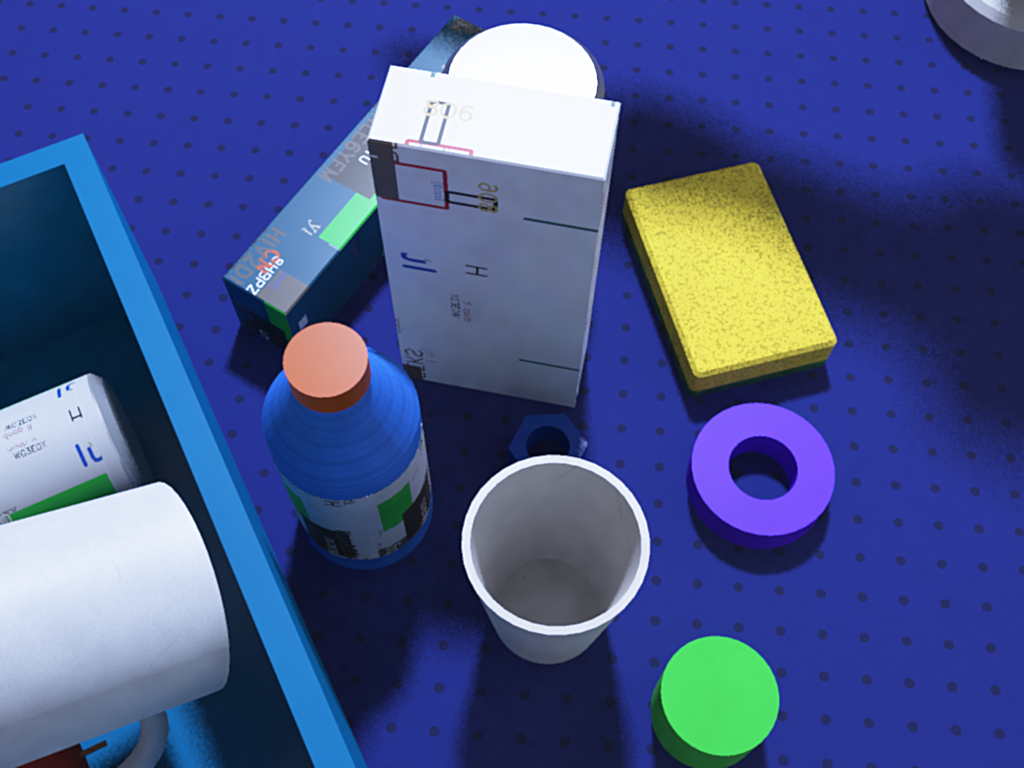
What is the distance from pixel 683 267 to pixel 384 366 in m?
0.19

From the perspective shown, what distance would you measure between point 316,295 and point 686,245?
0.18m

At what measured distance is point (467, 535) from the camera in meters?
0.45

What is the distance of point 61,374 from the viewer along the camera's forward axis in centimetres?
57.9

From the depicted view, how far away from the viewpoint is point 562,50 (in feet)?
1.75

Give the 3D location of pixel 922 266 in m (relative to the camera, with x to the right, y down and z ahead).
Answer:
(0.214, -0.061, 0.615)

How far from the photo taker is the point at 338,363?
0.42 metres

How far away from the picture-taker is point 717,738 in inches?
18.54

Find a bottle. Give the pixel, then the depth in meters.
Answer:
(349, 447), 0.438 meters

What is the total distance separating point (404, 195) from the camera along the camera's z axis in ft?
1.45

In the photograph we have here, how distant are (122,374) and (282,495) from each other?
10.4 centimetres

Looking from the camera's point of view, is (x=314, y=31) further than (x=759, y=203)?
Yes

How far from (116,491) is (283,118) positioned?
24.9 cm

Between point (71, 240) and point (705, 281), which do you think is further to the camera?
point (705, 281)

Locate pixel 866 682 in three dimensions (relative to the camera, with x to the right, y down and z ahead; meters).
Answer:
(0.156, 0.131, 0.519)

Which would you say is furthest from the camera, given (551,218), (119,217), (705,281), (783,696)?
(705,281)

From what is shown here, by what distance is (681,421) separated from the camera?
22.59 inches

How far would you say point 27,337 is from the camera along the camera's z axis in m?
0.57
